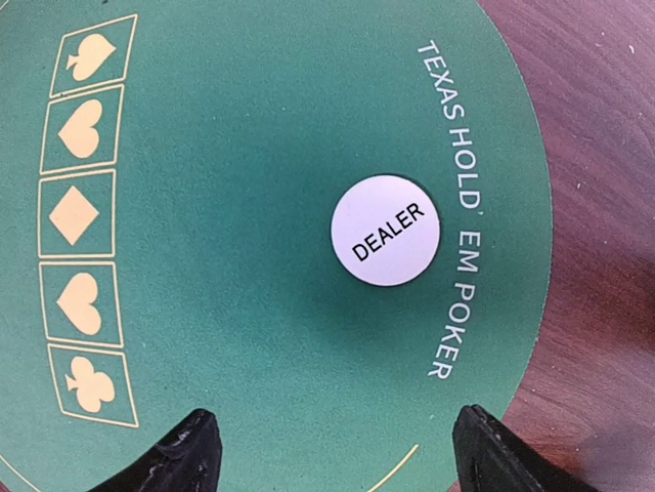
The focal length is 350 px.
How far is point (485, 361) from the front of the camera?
0.499 ft

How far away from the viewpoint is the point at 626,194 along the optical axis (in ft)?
0.514

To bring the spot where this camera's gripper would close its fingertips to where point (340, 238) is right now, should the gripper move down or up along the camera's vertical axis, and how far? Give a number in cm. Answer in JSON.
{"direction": "up", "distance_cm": 5.7}

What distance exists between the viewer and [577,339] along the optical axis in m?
0.156

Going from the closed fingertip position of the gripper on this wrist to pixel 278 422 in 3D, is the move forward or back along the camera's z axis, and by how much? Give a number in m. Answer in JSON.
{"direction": "forward", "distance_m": 0.056}

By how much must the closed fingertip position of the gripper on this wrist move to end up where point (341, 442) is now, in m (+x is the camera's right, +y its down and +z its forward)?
(0.002, 0.042, 0.058)

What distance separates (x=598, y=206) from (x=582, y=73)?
8.3cm

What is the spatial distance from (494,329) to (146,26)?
0.783 ft

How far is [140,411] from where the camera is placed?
0.476 feet

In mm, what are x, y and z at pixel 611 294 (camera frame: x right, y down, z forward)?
(164, 30, 157)

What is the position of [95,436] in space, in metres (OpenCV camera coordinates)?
(-0.135, 0.109, 0.144)

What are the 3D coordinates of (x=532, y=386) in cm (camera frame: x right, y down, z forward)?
(10.8, 7.7, 15.5)

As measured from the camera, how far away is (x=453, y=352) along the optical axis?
0.151 m

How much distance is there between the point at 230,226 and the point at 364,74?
0.093 m

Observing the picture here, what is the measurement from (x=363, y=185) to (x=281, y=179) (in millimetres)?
35

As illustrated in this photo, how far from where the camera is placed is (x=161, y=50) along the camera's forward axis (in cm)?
14.3

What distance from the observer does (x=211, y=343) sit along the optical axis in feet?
0.481

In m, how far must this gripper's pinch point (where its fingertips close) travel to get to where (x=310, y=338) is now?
0.059

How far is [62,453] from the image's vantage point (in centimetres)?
14.3

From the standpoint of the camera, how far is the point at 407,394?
15.1 centimetres

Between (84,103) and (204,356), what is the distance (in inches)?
5.76

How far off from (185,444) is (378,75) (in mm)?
161
